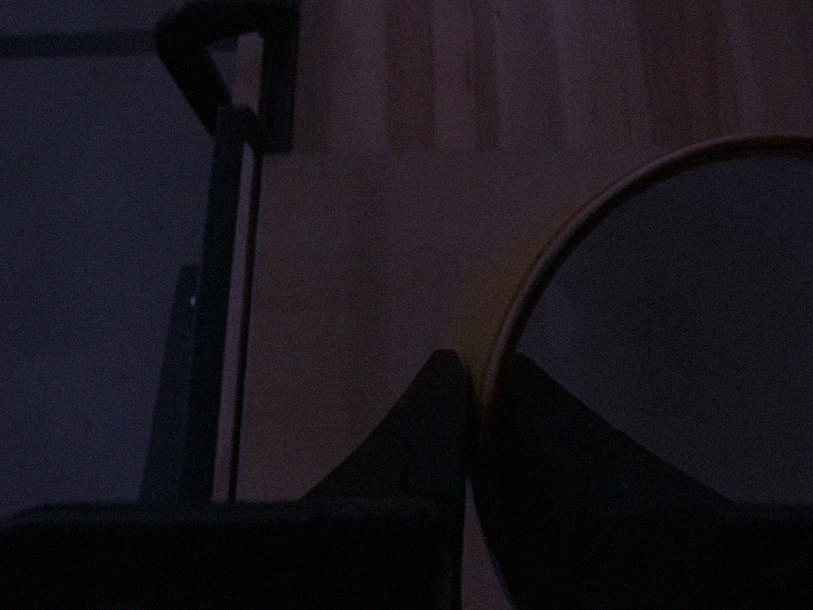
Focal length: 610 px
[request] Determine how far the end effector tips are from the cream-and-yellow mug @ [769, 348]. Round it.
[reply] 7 cm
